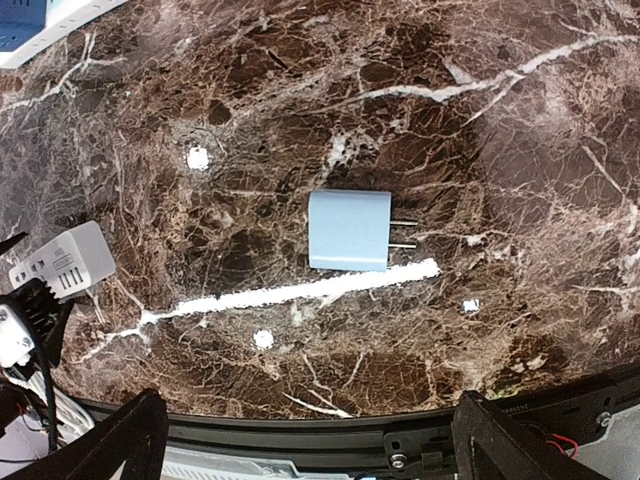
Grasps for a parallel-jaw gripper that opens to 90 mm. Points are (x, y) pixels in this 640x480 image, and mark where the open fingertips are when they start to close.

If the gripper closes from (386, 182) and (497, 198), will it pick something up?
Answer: No

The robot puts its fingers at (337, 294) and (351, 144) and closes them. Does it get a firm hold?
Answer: Yes

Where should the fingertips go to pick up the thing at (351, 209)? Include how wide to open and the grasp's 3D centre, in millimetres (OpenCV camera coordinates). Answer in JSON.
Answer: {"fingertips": [[299, 221], [409, 227]], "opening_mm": 63, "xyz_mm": [24, -9, 192]}

